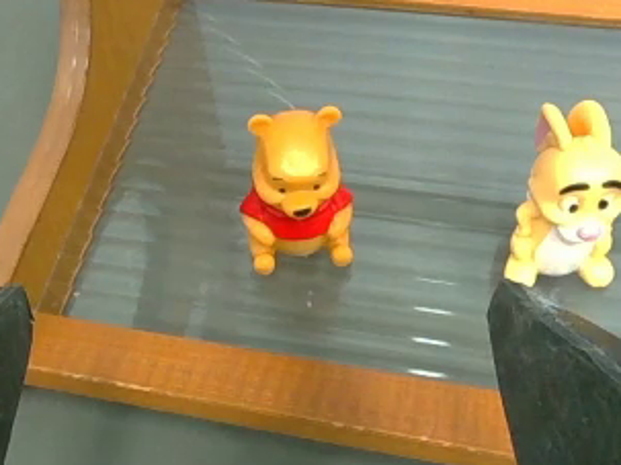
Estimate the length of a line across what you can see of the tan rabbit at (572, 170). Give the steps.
Real size ≈ 5.0 cm
Opposite edges: (558, 276), (582, 101)
Size in the image = √((582 − 558)² + (276 − 101)²) = 177 px
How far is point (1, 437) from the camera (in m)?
0.134
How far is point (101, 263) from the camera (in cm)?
26.0
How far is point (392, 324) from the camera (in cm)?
23.5
